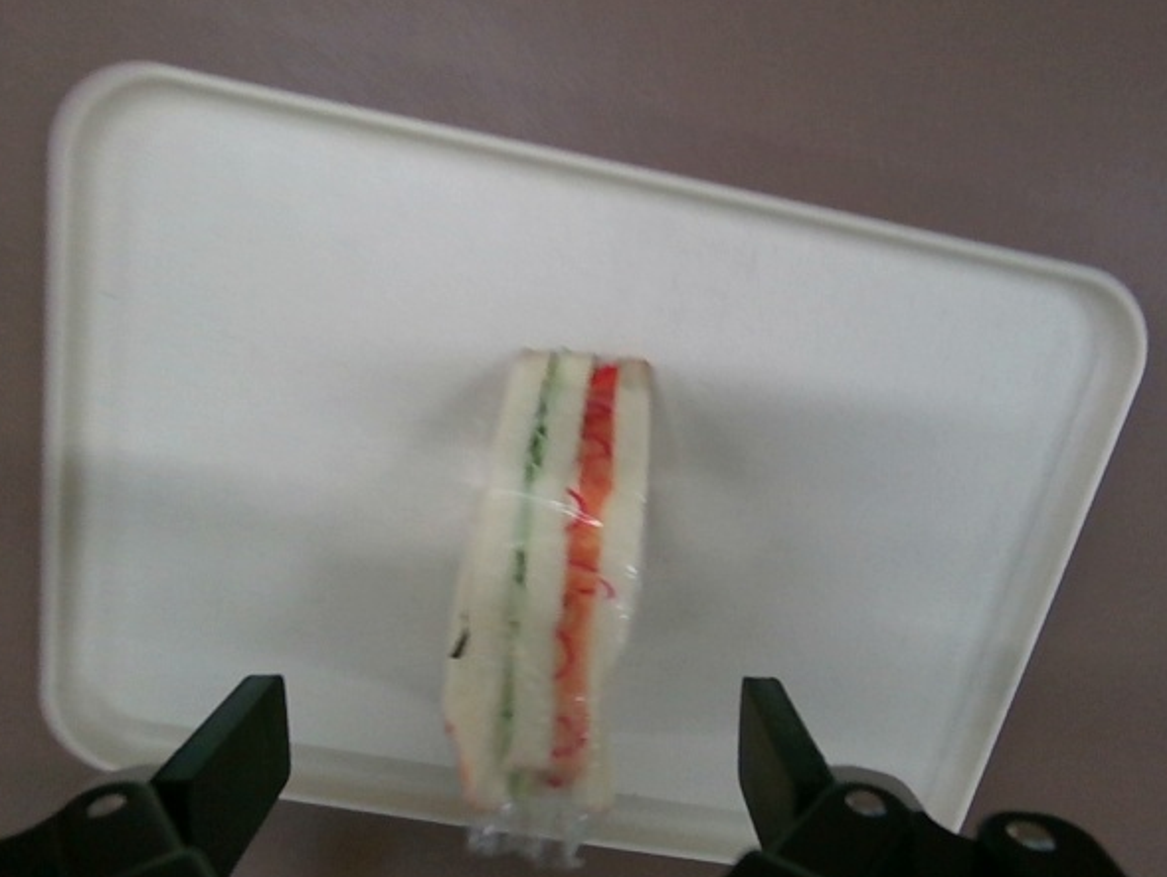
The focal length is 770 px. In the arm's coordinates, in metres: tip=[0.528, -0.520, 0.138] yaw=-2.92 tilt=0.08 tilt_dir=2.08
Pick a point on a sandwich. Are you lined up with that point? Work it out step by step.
Sandwich: at (554, 573)
Going straight down, the gripper lands at: (528, 574)
Error right in the picture ≈ 0.008 m
Error up in the picture ≈ 0.000 m
Picture right, in the arm's axes = (cos(yaw), sin(yaw)) = (cos(-2.92), sin(-2.92)) = (-0.976, -0.220)
Picture up, in the arm's axes = (-sin(yaw), cos(yaw)) = (0.220, -0.976)
Move = error right * picture right + error up * picture up = 0.008 * (-0.976, -0.220) + 0.000 * (0.220, -0.976) = (-0.008, -0.002) m
Target = tip + move = (0.528, -0.520) + (-0.008, -0.002) = (0.520, -0.522) m
Distance to move = sqrt((-0.008)^2 + (-0.002)^2) = 0.008 m
Lined up (within 0.02 m)? 0.008 < 0.02, so yes
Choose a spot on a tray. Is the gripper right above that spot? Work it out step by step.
Tray: at (238, 353)
Going straight down, the gripper lands at: (528, 574)
Error right in the picture ≈ -0.104 m
Error up in the picture ≈ 0.057 m
Picture right, in the arm's axes = (cos(yaw), sin(yaw)) = (cos(-2.92), sin(-2.92)) = (-0.976, -0.220)
Picture up, in the arm's axes = (-sin(yaw), cos(yaw)) = (0.220, -0.976)
Move = error right * picture right + error up * picture up = -0.104 * (-0.976, -0.220) + 0.057 * (0.220, -0.976) = (0.114, -0.033) m
Target = tip + move = (0.528, -0.520) + (0.114, -0.033) = (0.642, -0.553) m
Distance to move = sqrt(0.114^2 + (-0.033)^2) = 0.119 m
Lined up (within 0.02 m)? 0.119 >= 0.02, so no
